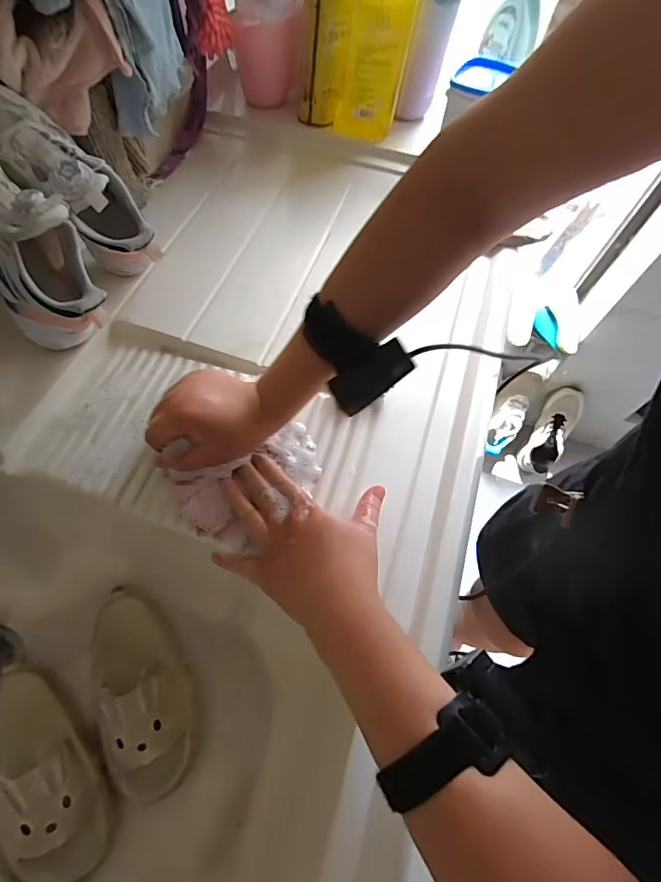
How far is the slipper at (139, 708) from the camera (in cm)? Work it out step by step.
Opposite edges: (127, 586), (159, 800)
Actual size parallel to the image plane: about 25.1 cm
Apparent size = sqrt((159 - 127)^2 + (800 - 586)^2) = 216 px
Focal length: about 450 px
Depth = focal length * actual size / apparent size = 450 * 25.1 / 216 = 52.3 cm
